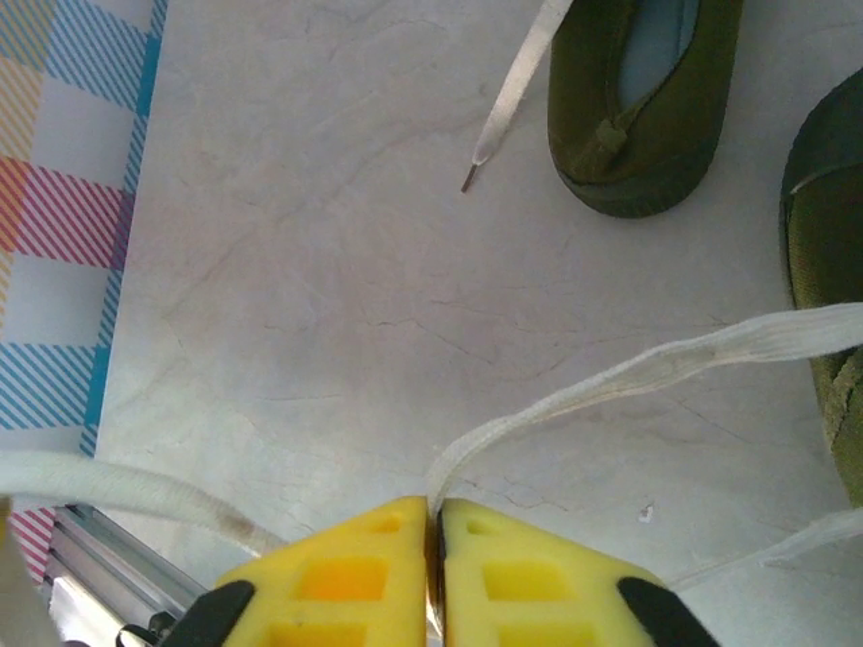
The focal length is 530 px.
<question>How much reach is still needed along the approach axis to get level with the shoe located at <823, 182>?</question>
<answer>Approx. 119 mm.</answer>
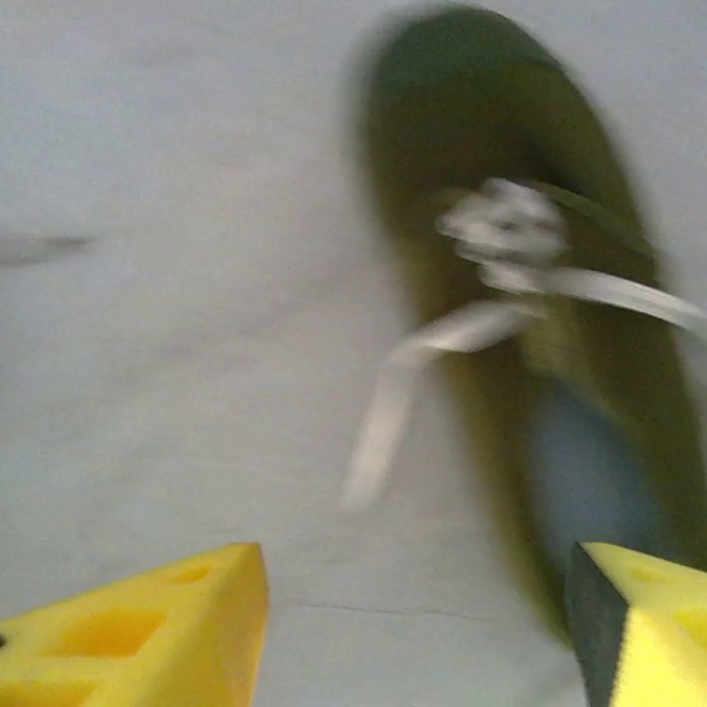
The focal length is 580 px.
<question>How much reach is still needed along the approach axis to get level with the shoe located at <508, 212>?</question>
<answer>Approx. 133 mm.</answer>
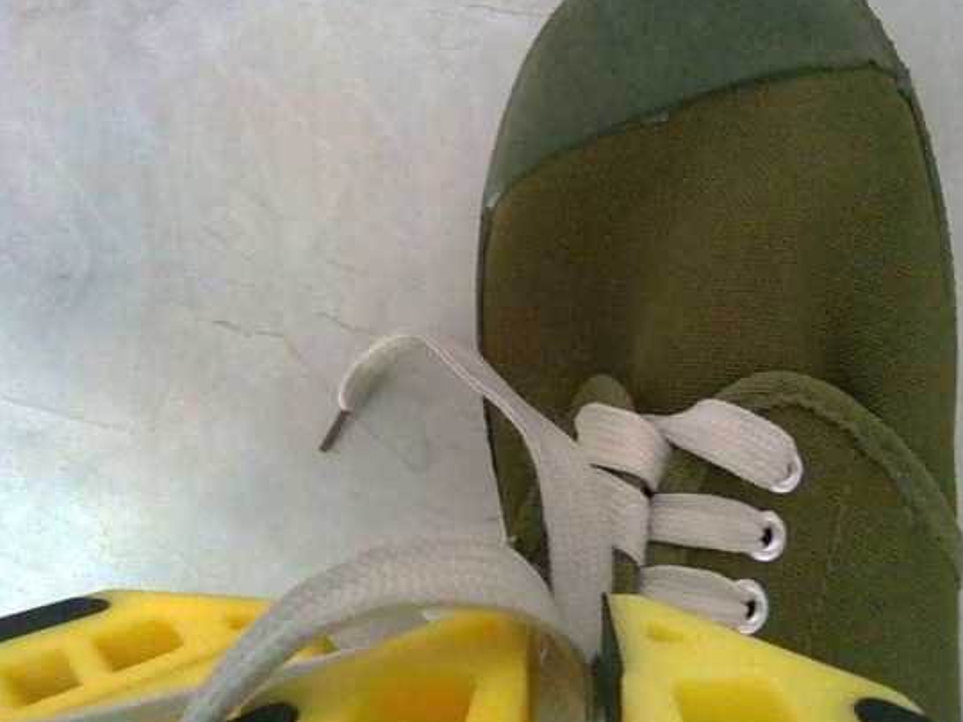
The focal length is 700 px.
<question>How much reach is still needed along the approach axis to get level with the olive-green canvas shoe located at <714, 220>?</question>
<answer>Approx. 62 mm.</answer>
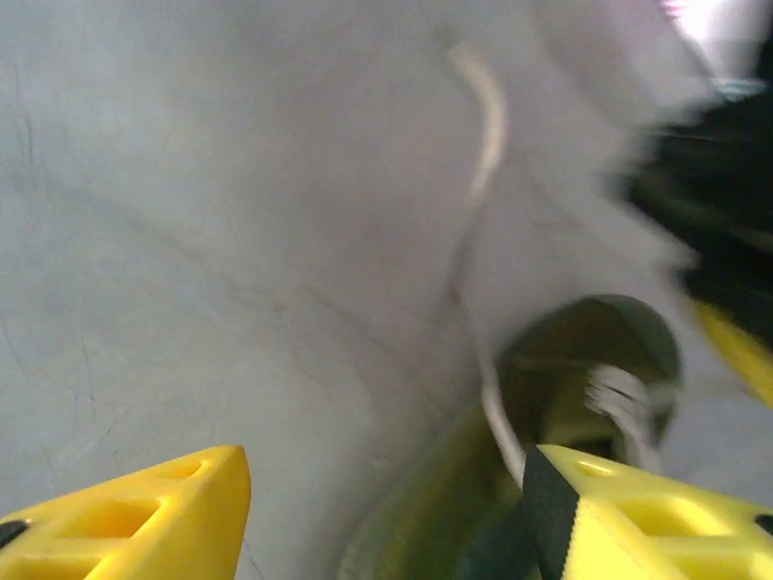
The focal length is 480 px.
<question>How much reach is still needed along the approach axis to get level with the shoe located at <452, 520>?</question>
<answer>Approx. 67 mm.</answer>
